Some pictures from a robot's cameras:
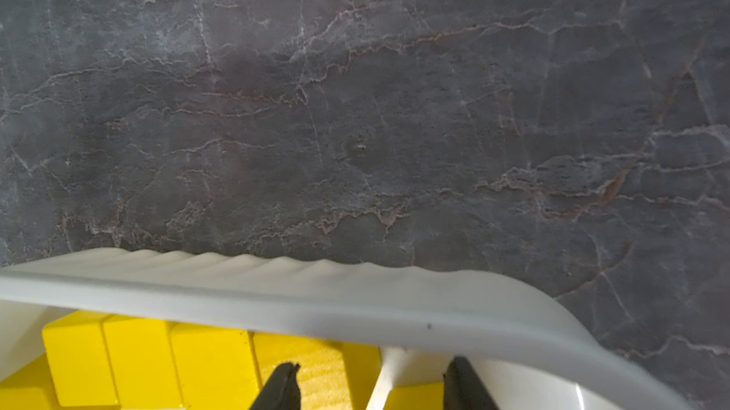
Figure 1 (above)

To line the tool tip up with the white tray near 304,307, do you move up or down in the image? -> Up.
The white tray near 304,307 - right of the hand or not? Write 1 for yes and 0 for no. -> 0
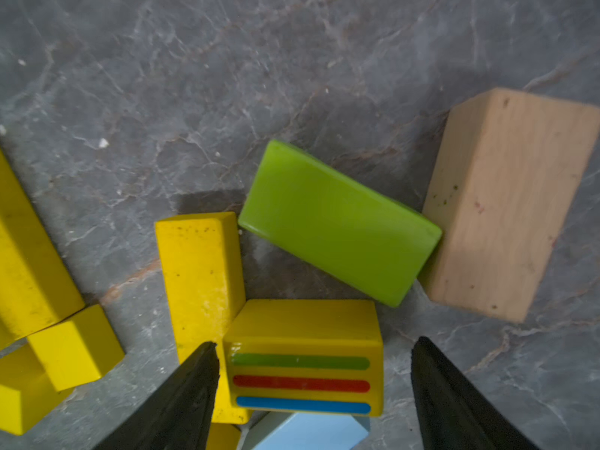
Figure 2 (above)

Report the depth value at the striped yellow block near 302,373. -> 85 mm.
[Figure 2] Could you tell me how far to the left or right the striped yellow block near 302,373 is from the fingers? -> Left 4 mm.
